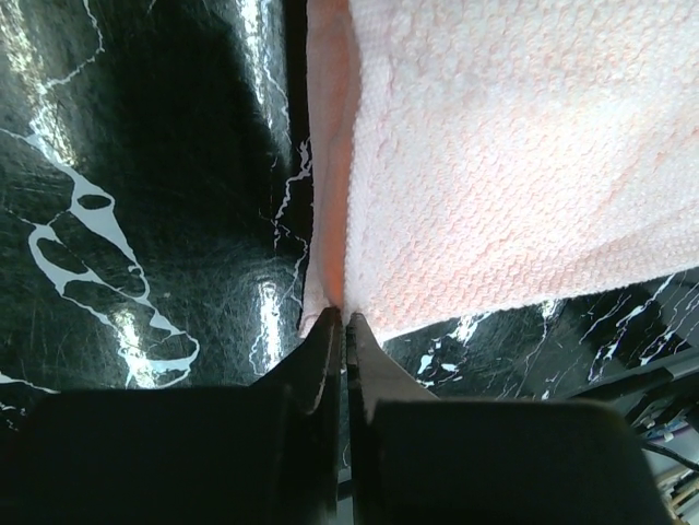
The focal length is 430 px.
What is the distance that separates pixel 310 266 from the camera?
5.96 inches

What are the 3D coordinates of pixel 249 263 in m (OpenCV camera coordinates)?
(-0.034, -0.001, 0.142)

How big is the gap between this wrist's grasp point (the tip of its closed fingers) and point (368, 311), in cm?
2.1

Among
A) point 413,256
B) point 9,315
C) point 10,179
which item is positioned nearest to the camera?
point 10,179

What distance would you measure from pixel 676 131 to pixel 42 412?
0.207 meters

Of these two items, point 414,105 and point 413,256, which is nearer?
point 414,105

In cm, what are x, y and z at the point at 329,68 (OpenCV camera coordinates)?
(-0.6, -5.2, 11.1)

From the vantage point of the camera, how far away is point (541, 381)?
0.289 m

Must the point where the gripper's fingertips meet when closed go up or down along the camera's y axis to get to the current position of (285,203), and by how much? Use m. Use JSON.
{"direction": "up", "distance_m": 0.039}

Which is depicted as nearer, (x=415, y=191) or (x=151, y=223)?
(x=151, y=223)

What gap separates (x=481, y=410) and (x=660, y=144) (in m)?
0.180

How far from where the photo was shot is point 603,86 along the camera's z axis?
140 millimetres

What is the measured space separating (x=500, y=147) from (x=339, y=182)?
58 mm

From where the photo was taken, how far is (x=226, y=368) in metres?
0.168

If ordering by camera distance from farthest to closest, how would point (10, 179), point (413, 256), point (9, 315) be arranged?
1. point (413, 256)
2. point (9, 315)
3. point (10, 179)

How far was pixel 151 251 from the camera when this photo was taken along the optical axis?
0.413 feet

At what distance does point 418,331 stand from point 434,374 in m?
0.043

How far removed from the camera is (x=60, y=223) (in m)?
0.111

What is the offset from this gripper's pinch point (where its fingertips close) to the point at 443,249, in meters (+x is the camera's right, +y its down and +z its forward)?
(0.037, -0.026, 0.013)

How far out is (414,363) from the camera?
0.216 meters

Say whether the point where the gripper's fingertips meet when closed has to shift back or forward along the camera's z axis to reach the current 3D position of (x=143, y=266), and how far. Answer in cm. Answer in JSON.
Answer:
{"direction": "back", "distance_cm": 2.1}

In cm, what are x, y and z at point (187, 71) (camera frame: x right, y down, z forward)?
(-3.9, -4.7, 10.1)

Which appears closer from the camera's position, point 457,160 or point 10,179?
point 10,179

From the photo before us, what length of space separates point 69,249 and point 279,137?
0.216ft

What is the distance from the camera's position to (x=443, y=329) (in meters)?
0.207

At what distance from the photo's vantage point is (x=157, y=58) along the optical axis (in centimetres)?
9.7

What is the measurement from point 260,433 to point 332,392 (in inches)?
1.84
